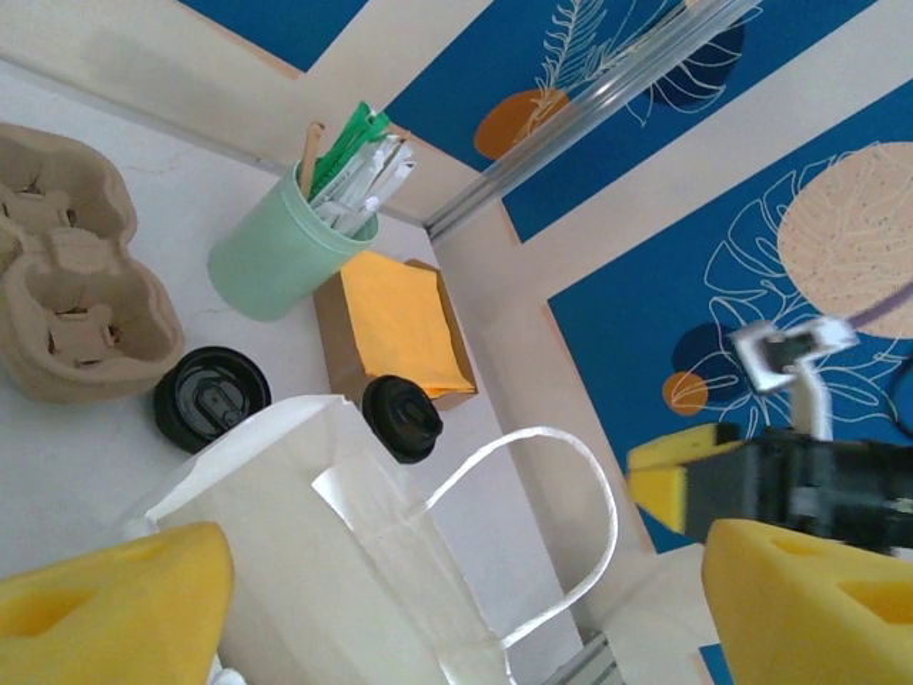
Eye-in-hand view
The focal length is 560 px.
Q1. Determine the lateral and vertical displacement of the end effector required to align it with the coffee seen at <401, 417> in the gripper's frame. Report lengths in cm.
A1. Left 5.6 cm and down 21.4 cm

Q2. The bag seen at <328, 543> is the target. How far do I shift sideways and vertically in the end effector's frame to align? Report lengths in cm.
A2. Left 7.3 cm and down 15.9 cm

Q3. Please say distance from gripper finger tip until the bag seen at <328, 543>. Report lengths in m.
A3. 0.236 m

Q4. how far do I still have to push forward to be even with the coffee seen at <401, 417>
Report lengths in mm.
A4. 366 mm

